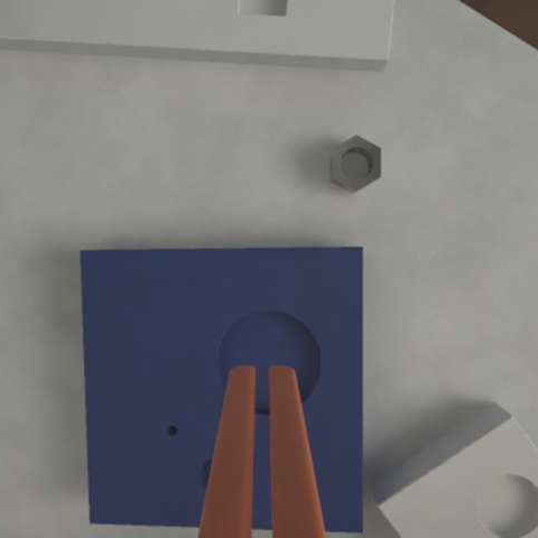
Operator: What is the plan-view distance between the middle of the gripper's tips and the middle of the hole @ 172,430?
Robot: 6 cm.
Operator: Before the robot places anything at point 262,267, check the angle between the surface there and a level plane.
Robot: 0°.
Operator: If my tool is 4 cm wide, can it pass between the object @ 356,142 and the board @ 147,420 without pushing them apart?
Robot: No.
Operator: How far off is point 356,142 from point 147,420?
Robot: 14 cm.
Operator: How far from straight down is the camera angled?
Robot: 5°.
